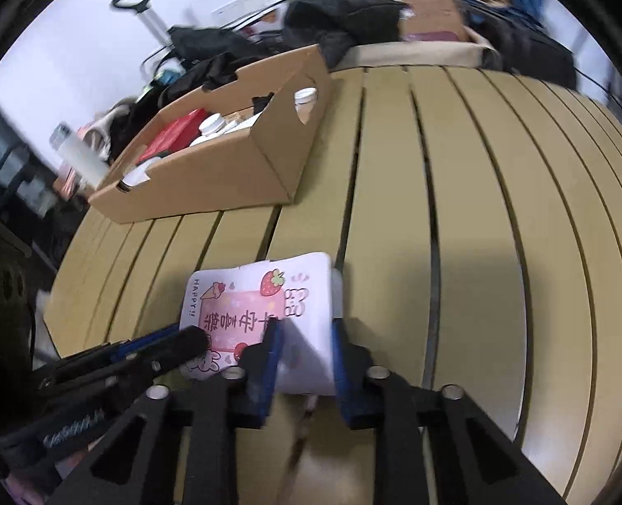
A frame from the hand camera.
### How far from the camera would you say the spot at pixel x=333, y=401 is?
112 millimetres.

### So how far away from us is the spot at pixel x=380, y=120 in this picture?
213 millimetres.

### Estimate the camera's range to the spot at pixel x=370, y=363.
86 millimetres.

### is the camera less than 49 millimetres away from the spot at pixel x=454, y=351
(yes/no)
No.

### In this photo, does the spot at pixel x=322, y=93 lie less than 100 millimetres from the point the shot was taken from? (yes/no)
No.

### Is the spot at pixel x=216, y=115 at less than 100 millimetres from the camera? (yes/no)
No.

